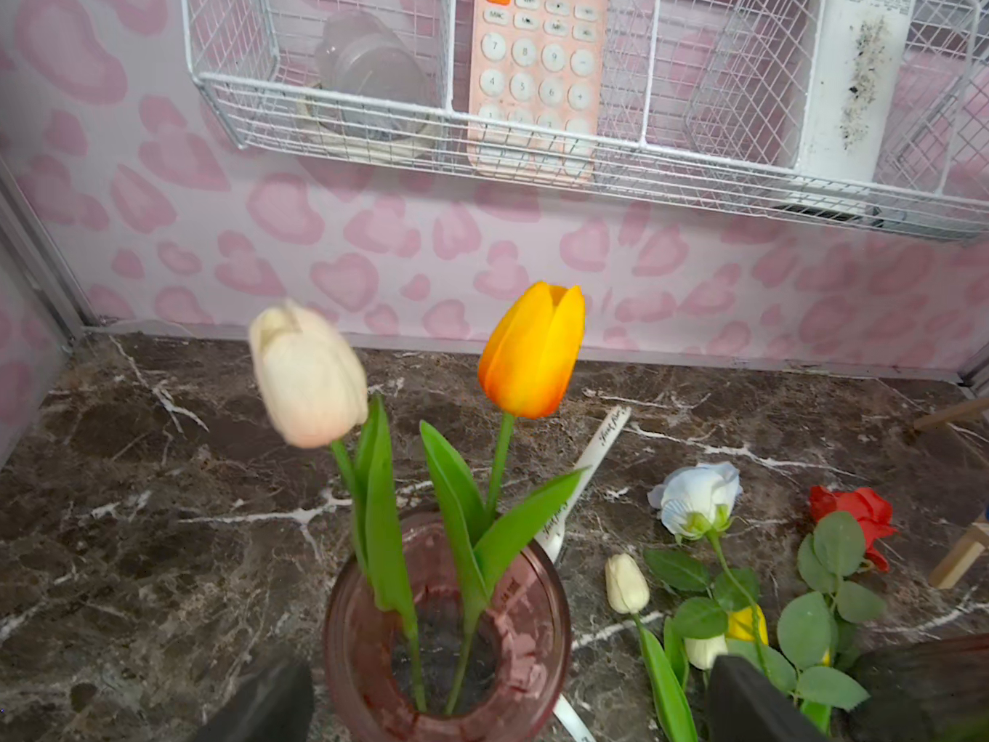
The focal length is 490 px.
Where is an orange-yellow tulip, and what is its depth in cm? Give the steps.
Location: (535, 340)
Endpoints: (493, 332), (575, 362)
Apparent size = √((575 - 493)² + (362 - 332)²) = 87 px
Real size ≈ 2.9 cm
Depth = focal length × real size / apparent size = 490 × 2.9 / 87 = 16.3 cm
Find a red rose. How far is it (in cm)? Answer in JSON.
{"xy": [870, 509], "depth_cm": 46.5}
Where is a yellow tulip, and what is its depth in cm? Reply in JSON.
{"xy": [739, 621], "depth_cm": 41.2}
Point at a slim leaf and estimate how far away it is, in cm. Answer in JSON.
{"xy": [511, 530], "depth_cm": 19.8}
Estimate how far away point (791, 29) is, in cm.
35.6
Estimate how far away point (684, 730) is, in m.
0.361
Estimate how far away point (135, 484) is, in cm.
42.8
